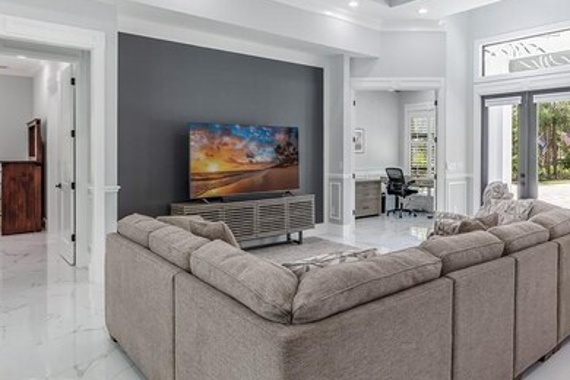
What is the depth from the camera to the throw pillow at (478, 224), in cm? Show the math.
Opposite edges: (457, 229), (499, 220)
Real size parallel to the image plane ≈ 28.1 cm
Size in the image = √((499 − 457)² + (229 − 220)²) = 43 px
Focal length ≈ 450 px
Depth = focal length × real size / size in the image = 450 × 28.1 / 43 = 294.1 cm
